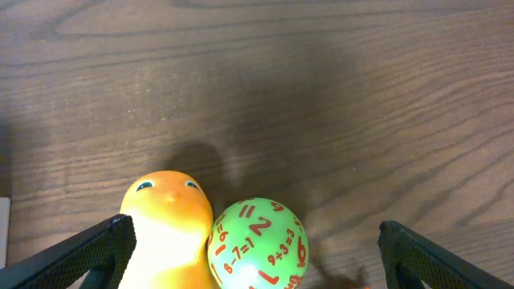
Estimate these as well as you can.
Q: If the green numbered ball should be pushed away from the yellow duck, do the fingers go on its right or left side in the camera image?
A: left
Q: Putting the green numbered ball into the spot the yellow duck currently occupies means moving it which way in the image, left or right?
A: left
